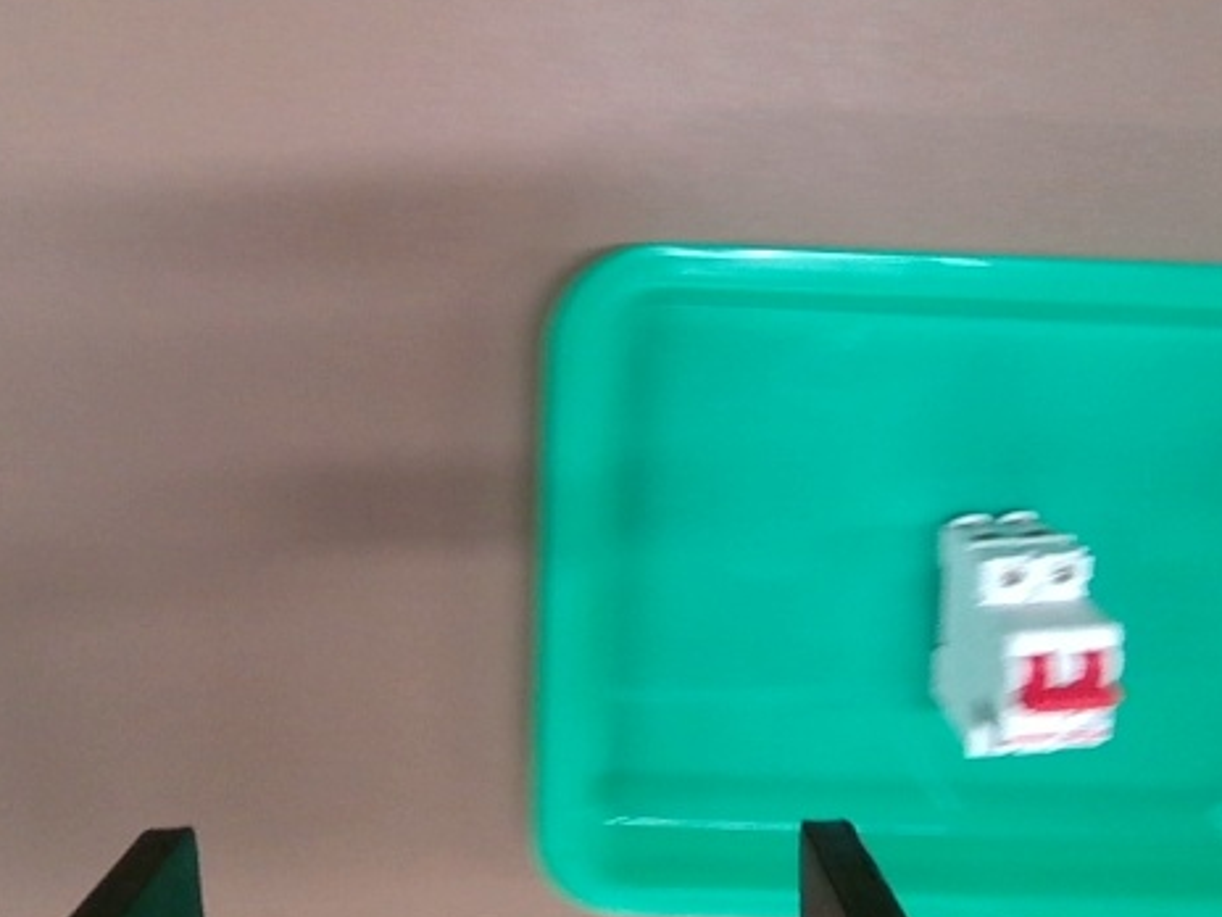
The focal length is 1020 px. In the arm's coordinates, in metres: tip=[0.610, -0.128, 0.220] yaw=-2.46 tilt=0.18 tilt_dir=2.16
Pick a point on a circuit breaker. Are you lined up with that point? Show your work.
Circuit breaker: pixel (1025, 636)
Going straight down, the gripper lands at: (539, 476)
Offset right in the image ~ 0.159 m
Offset up in the image ~ -0.044 m
Image right, in the arm's axes = (cos(yaw), sin(yaw)) = (cos(-2.46), sin(-2.46)) = (-0.777, -0.630)
Image up, in the arm's axes = (-sin(yaw), cos(yaw)) = (0.630, -0.777)
Move = offset right * image right + offset up * image up = 0.159 * (-0.777, -0.630) + (-0.044) * (0.630, -0.777) = (-0.151, -0.066) m
Goal = tip + move = (0.610, -0.128) + (-0.151, -0.066) = (0.459, -0.194) m
Length of the move = sqrt((-0.151)**2 + (-0.066)**2) = 0.165 m
Lined up (within 0.02 m)? 0.165 >= 0.02, so no
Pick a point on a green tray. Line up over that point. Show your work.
Green tray: pixel (641, 625)
Going straight down, the gripper lands at: (539, 476)
Offset right in the image ~ 0.038 m
Offset up in the image ~ -0.069 m
Image right, in the arm's axes = (cos(yaw), sin(yaw)) = (cos(-2.46), sin(-2.46)) = (-0.777, -0.630)
Image up, in the arm's axes = (-sin(yaw), cos(yaw)) = (0.630, -0.777)
Move = offset right * image right + offset up * image up = 0.038 * (-0.777, -0.630) + (-0.069) * (0.630, -0.777) = (-0.073, 0.030) m
Goal = tip + move = (0.610, -0.128) + (-0.073, 0.030) = (0.537, -0.098) m
Length of the move = sqrt((-0.073)**2 + 0.030**2) = 0.079 m
Already lined up (within 0.02 m)? 0.079 >= 0.02, so no
